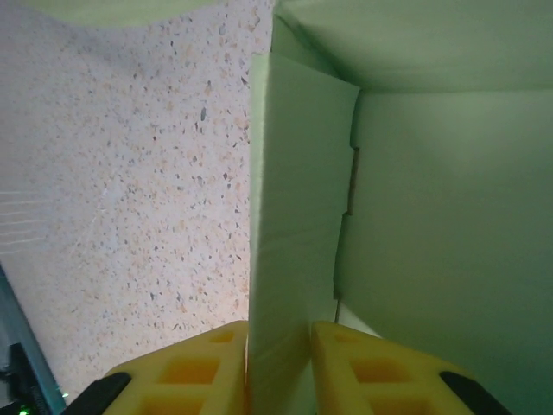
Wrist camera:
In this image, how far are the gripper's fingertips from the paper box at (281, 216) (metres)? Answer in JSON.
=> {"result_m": 0.039}
